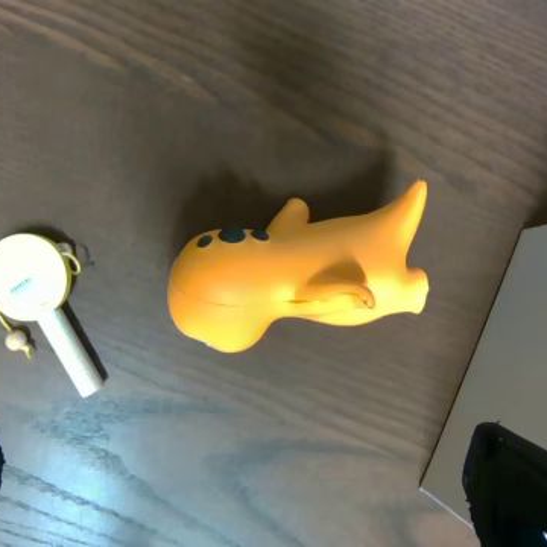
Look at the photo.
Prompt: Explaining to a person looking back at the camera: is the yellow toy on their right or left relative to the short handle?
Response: Left.

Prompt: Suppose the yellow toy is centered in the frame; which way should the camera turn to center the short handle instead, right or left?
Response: Left.

